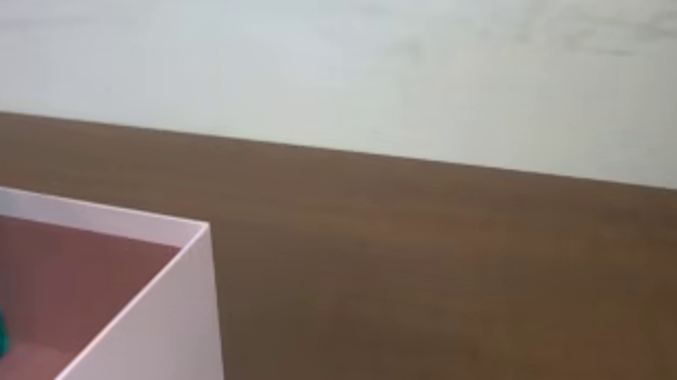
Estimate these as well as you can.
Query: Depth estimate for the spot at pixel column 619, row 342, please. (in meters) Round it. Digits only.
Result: 0.40
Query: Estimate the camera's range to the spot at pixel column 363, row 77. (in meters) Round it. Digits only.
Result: 0.61
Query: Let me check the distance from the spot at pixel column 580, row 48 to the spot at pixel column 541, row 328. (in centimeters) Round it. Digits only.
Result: 26
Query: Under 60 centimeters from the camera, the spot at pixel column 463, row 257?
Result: yes
